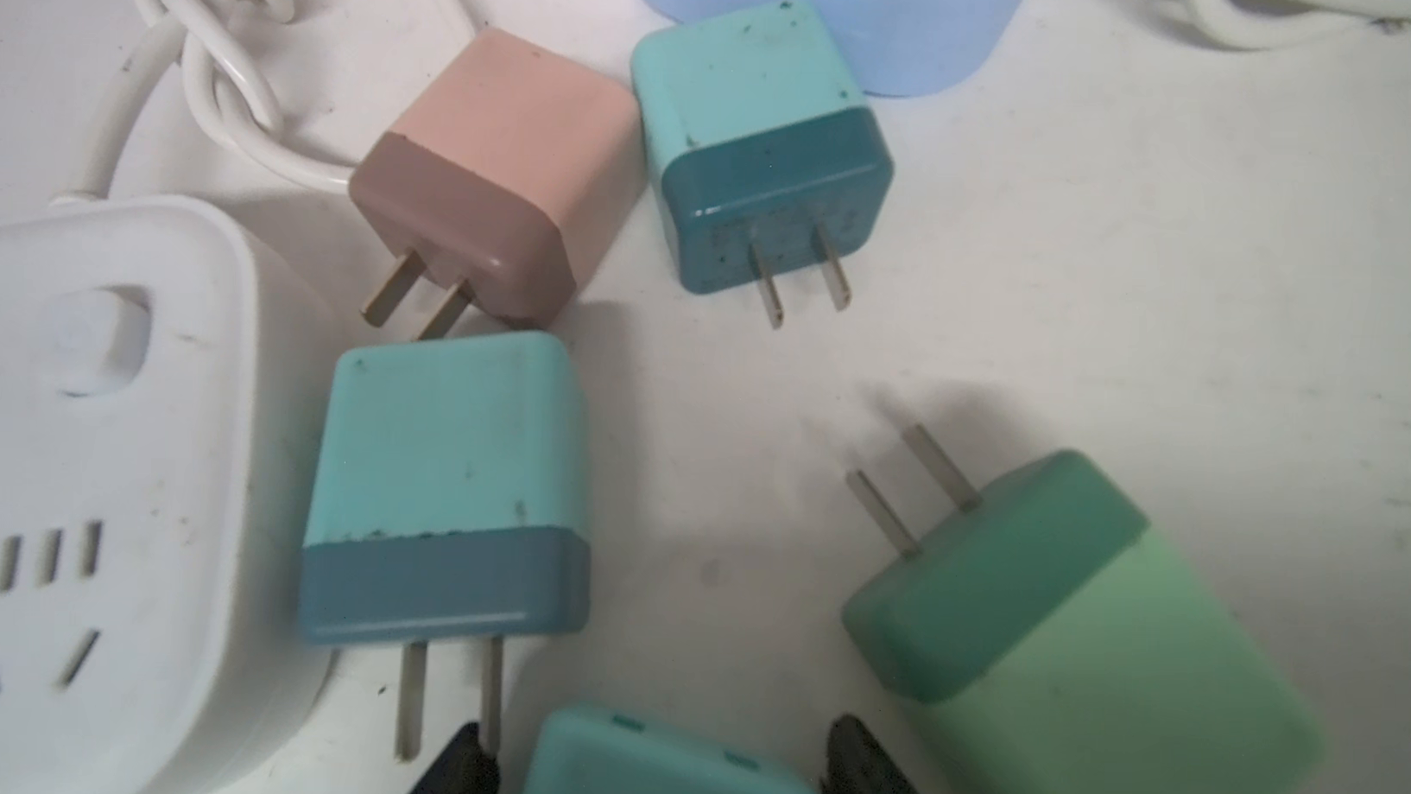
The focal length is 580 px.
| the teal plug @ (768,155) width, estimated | 4 centimeters |
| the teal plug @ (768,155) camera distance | 10 centimeters |
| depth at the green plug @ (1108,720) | 7 centimeters |
